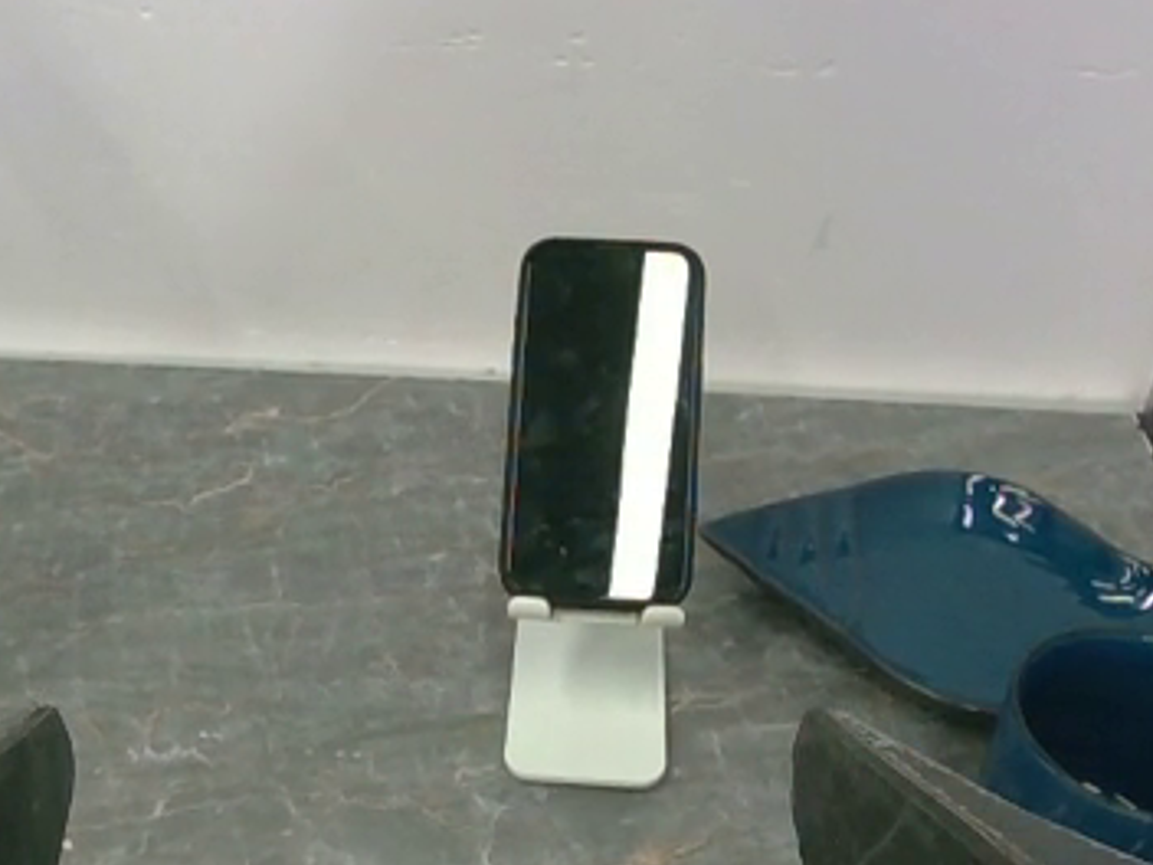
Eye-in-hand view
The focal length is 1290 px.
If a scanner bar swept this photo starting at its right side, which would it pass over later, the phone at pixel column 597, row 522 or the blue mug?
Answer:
The phone
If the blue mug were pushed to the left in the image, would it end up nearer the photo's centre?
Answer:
Yes
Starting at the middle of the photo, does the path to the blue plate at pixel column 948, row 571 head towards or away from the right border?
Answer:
Towards
